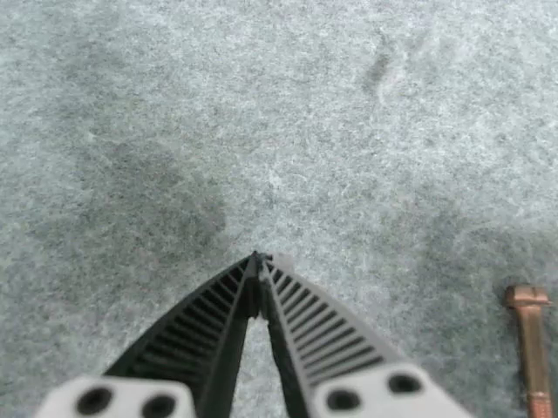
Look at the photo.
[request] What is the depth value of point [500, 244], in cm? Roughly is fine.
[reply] 19 centimetres
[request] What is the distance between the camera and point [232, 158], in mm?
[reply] 191 millimetres
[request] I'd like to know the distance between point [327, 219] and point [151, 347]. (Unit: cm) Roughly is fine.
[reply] 11 centimetres
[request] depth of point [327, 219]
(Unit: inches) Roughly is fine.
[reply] 7 inches
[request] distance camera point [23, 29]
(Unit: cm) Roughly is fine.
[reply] 21 centimetres
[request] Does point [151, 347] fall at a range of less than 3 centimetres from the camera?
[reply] no
